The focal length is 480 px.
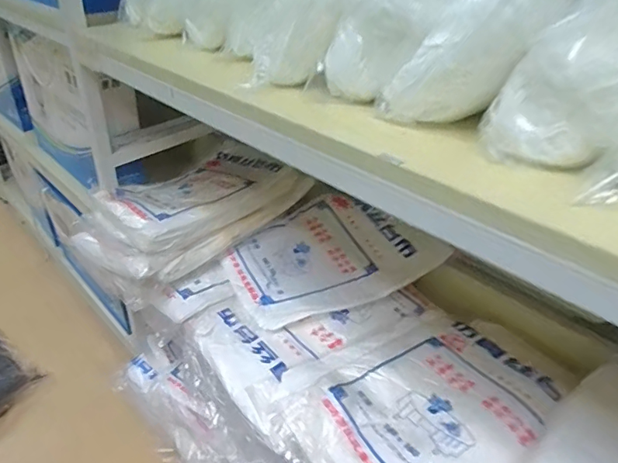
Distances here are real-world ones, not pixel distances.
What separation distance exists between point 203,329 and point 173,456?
421 millimetres

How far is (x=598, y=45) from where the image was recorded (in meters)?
0.305

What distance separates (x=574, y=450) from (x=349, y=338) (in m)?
0.265

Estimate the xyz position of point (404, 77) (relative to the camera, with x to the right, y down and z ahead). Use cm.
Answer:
(7.5, -12.3, 39.7)

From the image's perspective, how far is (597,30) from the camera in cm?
30.6

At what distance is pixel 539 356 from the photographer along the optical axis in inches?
24.91

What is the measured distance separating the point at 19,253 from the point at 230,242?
1.191 meters

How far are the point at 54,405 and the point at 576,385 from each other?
41.58 inches

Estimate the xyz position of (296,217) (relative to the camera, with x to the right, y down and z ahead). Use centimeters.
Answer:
(-2.4, -2.4, 84.7)

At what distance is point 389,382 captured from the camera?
1.963ft

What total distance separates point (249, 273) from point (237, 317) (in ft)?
0.292

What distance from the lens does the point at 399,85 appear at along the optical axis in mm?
403

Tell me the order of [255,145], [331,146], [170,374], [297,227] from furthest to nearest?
1. [170,374]
2. [297,227]
3. [255,145]
4. [331,146]

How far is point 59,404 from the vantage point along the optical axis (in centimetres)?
107.7

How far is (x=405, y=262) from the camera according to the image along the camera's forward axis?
0.738 metres

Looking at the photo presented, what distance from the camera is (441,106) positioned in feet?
1.291

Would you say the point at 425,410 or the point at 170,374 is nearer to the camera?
the point at 425,410

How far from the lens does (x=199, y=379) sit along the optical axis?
0.616 m

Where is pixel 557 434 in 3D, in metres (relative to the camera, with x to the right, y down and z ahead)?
(0.258, 0.214, 0.542)

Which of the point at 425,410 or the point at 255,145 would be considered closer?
the point at 255,145

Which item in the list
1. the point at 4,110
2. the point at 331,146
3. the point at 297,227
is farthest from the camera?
the point at 4,110

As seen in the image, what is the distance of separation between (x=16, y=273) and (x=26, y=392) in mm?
539

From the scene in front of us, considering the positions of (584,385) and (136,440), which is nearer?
(584,385)
